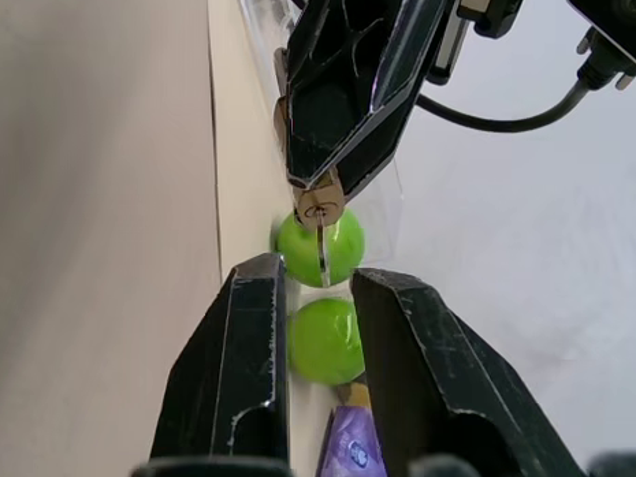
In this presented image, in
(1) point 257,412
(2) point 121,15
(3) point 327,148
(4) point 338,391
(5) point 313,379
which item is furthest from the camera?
(4) point 338,391

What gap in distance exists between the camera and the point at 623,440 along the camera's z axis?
622 mm

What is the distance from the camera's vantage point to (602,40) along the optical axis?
0.556 ft

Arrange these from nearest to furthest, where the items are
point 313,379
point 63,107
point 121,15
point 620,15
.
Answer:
1. point 620,15
2. point 63,107
3. point 121,15
4. point 313,379

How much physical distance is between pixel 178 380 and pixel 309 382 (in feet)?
1.501

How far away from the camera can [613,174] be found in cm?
67.7

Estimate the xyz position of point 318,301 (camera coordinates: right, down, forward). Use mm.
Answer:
(0, 54, 468)

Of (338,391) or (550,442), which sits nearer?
(550,442)

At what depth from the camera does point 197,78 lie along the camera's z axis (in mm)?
390

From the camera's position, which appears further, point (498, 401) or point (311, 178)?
point (311, 178)

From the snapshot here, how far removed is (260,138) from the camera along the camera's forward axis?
490 millimetres

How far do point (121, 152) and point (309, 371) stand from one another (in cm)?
25.8

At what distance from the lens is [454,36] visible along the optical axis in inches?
6.50

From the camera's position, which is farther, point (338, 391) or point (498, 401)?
point (338, 391)

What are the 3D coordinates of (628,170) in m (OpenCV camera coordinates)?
(0.375, -0.083, 0.675)

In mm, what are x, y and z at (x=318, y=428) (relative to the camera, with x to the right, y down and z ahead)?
(0, 179, 507)

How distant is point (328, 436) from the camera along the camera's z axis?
0.520m

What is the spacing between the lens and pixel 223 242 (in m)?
0.378

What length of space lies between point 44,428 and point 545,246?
2.047 feet

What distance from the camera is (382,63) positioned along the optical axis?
0.105 metres

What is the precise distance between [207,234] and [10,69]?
6.66 inches

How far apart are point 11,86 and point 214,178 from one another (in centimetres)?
18.6
